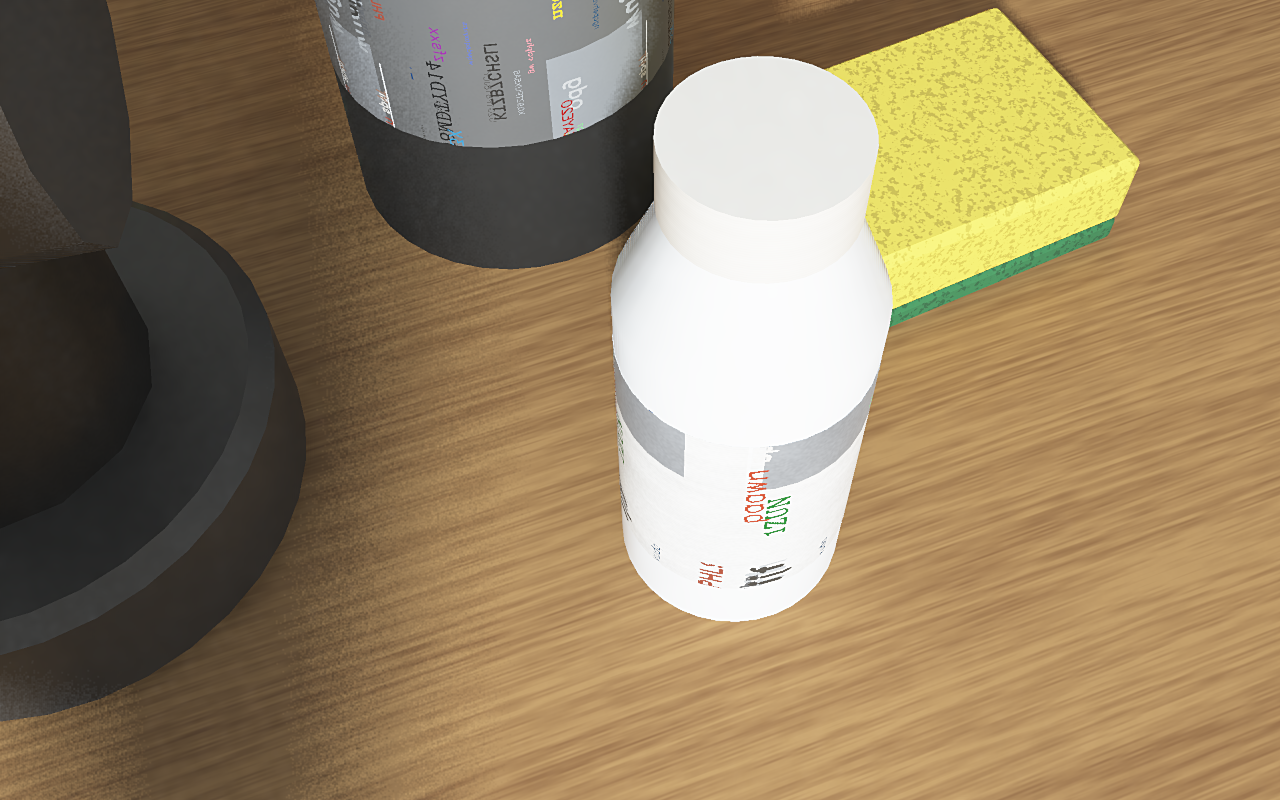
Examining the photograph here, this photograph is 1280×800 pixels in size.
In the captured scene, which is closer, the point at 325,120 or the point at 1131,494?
the point at 1131,494

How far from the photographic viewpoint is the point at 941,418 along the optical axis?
285 millimetres

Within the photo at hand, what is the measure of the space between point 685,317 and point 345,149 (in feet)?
0.548

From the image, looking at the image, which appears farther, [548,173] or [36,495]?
[548,173]

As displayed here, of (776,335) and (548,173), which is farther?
(548,173)

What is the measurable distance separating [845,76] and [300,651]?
172mm

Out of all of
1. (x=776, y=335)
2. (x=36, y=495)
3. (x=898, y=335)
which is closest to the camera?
(x=776, y=335)

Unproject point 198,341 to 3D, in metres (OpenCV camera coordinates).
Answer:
(-0.084, -0.011, 0.255)

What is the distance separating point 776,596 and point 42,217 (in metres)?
0.146

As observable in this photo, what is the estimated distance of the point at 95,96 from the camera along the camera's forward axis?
7.73 inches

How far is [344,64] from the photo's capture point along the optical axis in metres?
0.275

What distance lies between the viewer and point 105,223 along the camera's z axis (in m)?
0.187

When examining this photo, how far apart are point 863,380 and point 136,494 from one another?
0.129 meters

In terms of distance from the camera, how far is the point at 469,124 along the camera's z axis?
0.269m

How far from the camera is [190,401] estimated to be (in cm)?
24.7

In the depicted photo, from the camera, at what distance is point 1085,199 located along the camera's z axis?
29.1 cm

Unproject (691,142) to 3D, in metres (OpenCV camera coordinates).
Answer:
(0.007, -0.034, 0.178)

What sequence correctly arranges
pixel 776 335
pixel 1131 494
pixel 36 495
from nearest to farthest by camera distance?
1. pixel 776 335
2. pixel 36 495
3. pixel 1131 494

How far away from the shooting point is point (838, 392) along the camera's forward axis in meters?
0.199

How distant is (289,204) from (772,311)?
171 mm

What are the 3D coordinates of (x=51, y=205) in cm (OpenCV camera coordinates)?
(-7.2, -2.4, 16.4)

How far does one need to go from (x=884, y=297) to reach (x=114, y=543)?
0.137 metres

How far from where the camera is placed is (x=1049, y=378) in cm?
29.0
